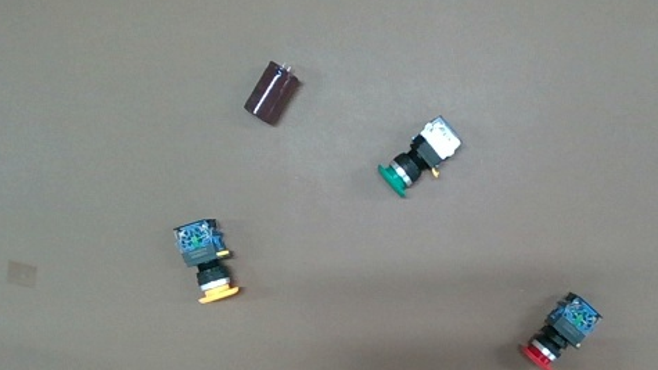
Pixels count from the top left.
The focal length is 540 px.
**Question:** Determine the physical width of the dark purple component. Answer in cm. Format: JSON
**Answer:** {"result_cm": 2.9}

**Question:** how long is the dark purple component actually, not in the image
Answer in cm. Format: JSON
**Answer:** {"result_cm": 5.3}

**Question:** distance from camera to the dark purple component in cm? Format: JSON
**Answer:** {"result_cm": 49.4}

